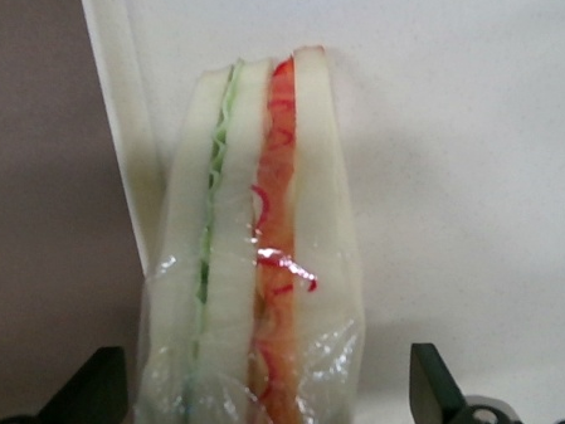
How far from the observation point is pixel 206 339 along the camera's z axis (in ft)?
0.414

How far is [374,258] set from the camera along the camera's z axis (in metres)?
0.193

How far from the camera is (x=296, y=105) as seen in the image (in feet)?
0.545

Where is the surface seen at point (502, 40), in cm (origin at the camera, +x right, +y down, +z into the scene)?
(7.9, -6.1, 16.6)

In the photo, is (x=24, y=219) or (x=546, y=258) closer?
(x=546, y=258)

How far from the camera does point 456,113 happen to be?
0.175 meters

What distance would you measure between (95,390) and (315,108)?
107 millimetres

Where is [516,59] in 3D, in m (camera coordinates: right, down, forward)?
(0.084, -0.055, 0.167)

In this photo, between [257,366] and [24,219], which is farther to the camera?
[24,219]

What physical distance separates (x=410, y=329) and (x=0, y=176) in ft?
0.590

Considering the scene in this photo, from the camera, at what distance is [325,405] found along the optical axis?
0.122 m

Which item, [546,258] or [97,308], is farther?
[97,308]

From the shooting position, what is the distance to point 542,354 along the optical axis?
191 millimetres

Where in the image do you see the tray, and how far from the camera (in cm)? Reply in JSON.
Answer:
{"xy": [529, 142], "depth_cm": 17.3}

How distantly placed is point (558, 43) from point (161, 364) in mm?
166

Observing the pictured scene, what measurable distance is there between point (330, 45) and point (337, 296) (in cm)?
9.4

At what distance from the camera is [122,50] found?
7.39 inches

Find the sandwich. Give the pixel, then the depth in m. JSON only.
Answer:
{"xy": [254, 306], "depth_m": 0.130}

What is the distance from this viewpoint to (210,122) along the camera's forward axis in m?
0.172
